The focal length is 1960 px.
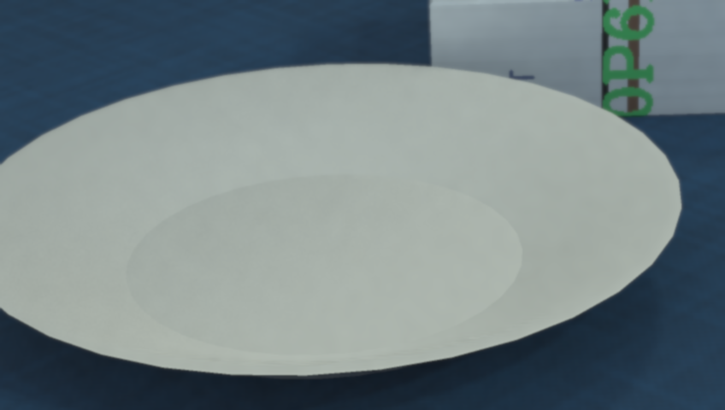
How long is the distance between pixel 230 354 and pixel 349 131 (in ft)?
0.374

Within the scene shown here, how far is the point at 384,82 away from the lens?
510mm

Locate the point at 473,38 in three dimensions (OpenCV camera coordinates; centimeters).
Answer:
(2.9, -4.4, 51.7)

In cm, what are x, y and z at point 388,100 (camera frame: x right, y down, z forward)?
(0.7, -2.7, 50.6)

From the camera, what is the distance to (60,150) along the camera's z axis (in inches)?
18.86

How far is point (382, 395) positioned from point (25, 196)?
0.109 meters

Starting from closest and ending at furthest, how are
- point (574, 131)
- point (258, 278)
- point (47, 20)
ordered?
point (258, 278), point (574, 131), point (47, 20)

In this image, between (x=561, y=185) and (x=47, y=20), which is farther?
(x=47, y=20)

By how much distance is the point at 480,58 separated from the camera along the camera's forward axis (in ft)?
1.705

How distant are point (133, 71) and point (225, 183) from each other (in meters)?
0.099

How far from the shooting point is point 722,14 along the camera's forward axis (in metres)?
0.512

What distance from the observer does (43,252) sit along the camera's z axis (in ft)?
1.445

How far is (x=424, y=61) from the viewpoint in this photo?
22.49 inches

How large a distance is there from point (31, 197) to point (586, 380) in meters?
0.141

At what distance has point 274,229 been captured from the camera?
0.465 metres

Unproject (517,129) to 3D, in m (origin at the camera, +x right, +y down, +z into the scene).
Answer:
(0.039, -0.019, 0.487)

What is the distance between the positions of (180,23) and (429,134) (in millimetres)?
142

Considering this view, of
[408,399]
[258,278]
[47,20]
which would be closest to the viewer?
[408,399]

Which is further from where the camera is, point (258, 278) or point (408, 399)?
point (258, 278)

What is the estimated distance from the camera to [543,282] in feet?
1.393

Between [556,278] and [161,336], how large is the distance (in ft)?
0.281

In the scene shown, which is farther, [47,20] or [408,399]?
[47,20]

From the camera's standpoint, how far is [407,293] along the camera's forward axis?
433 millimetres
